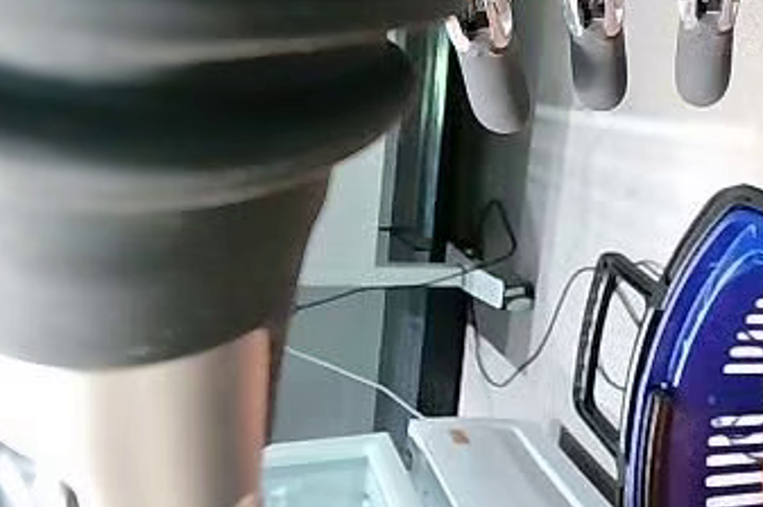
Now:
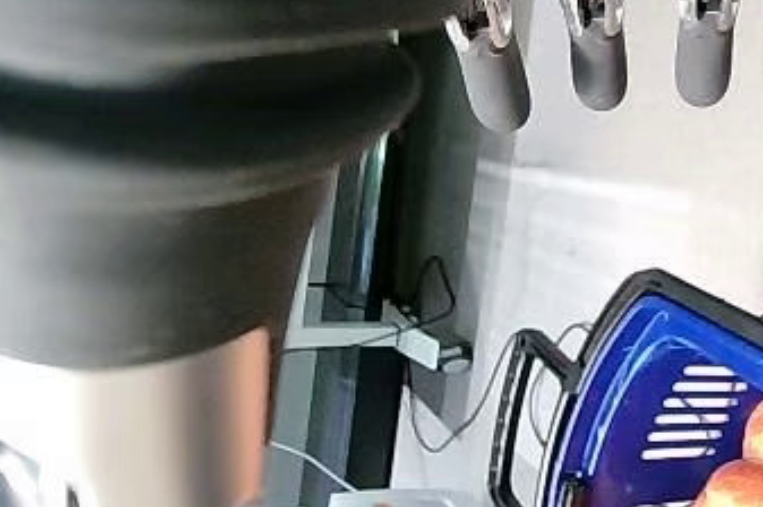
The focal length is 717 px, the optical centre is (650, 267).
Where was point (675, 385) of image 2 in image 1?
[758, 302]
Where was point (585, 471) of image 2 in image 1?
[670, 383]
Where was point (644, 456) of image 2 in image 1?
[725, 370]
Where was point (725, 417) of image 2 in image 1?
out of view
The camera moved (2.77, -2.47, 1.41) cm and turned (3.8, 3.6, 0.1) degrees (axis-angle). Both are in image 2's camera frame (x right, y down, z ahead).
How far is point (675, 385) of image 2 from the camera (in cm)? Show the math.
Match in image 1: (758, 302)
Lens distortion: small
With the camera's turn undone = (758, 302) rotated by (-3.8, -3.6, -0.1) degrees = (713, 349)
Parallax in x = 713 - 675 = 38 px
Pixels from centre = 713 - 650 = 63 px
Depth = (focal length * move right - pixels from centre * move ahead) / parallax = (717 * 2.77 - 63 * 1.41) / 38 = (1986.09 - 88.83) / 38 = 1897.26 / 38 = 49.9 cm
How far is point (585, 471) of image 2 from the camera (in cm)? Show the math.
Match in image 1: (670, 383)
Lens distortion: small
With the camera's turn undone = (670, 383) rotated by (-3.8, -3.6, -0.1) degrees = (625, 432)
Parallax in x = 625 - 585 = 40 px
Pixels from centre = 625 - 650 = -25 px
Depth = (focal length * move right - pixels from centre * move ahead) / parallax = (717 * 2.77 - (-25) * 1.41) / 40 = (1986.09 - (-35.25)) / 40 = 2021.34 / 40 = 50.5 cm
